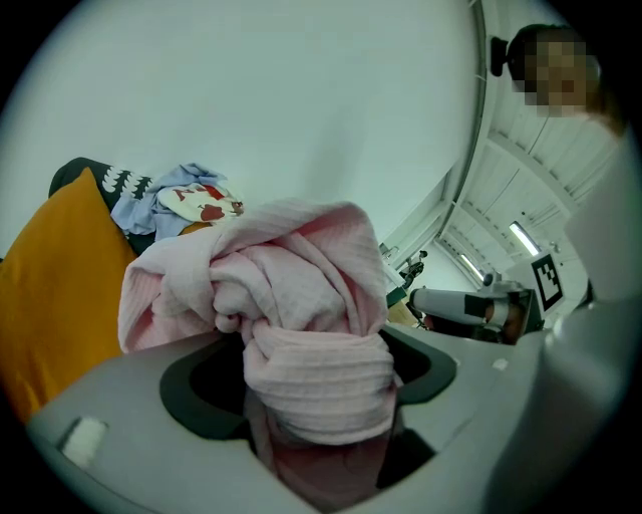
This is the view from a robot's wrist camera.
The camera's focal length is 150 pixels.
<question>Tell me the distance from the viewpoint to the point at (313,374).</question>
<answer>I'd say 0.062 m.</answer>
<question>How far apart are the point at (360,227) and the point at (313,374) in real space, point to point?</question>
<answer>About 0.087 m.</answer>
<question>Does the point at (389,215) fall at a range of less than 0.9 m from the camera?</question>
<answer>No.</answer>
